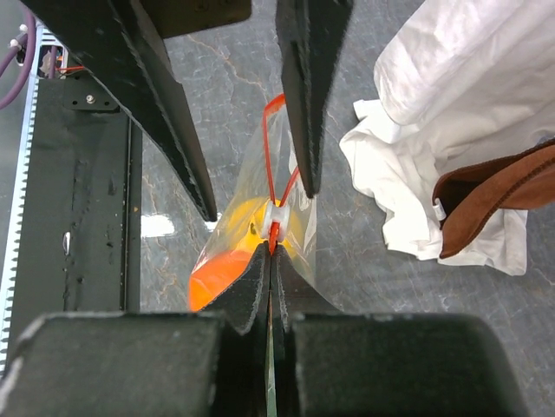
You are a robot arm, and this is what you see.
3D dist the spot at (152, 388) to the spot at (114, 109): 49.9 cm
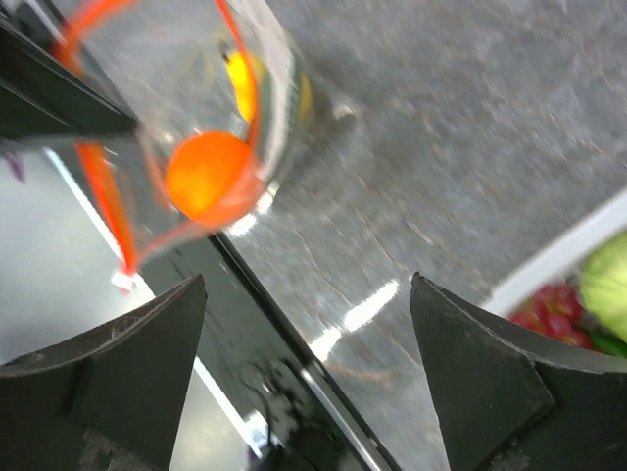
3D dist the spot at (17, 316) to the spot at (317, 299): 49.6 cm
